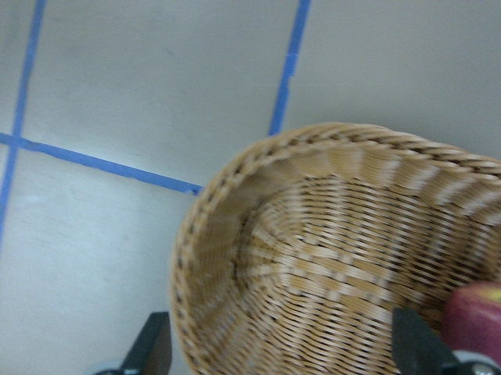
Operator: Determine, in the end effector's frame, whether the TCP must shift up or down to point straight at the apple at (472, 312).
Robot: Move down.
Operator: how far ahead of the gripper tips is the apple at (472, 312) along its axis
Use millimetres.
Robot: 103 millimetres in the pointing direction.
